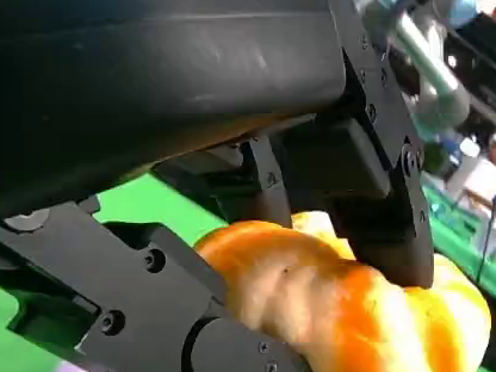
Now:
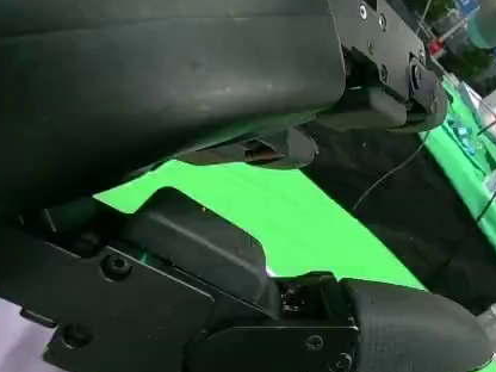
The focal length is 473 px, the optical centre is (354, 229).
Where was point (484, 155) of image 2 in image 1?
[462, 223]
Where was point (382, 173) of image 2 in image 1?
hidden
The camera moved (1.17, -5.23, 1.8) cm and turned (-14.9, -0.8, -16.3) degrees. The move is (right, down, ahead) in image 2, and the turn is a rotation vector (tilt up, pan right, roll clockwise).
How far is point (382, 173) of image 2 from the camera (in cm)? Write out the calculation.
Same point in image 1: hidden, so can't triangulate
Depth by eye ≈ 84.8 cm
